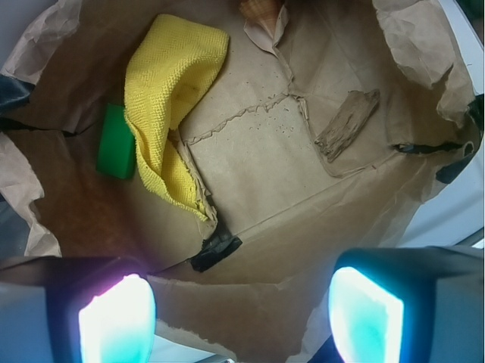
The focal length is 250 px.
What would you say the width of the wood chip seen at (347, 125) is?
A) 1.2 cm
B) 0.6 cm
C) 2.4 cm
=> C
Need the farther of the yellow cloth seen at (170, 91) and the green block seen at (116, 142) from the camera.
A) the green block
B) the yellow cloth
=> A
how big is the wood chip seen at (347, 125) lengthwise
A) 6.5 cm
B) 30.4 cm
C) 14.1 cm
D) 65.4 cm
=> A
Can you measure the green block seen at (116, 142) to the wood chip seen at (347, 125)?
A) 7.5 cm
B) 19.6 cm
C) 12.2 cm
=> B
